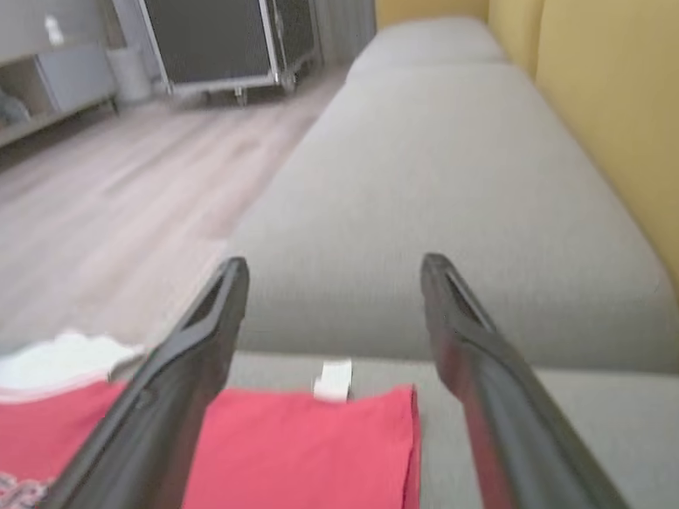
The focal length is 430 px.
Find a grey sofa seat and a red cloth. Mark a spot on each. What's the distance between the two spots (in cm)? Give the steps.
Grey sofa seat: at (439, 164), depth: about 67.6 cm
Red cloth: at (303, 455), depth: about 28.4 cm
Offset in the image plane: about 32.0 cm
Depth offset = 67.6 - 28.4 = 39.2 cm
Straight-line distance = sqrt(offset in the image plane^2 + depth offset^2) = sqrt(32.0^2 + 39.2^2) = 50.6 cm
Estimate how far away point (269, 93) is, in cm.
279.6
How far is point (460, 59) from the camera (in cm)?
139.9
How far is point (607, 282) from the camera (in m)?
0.447
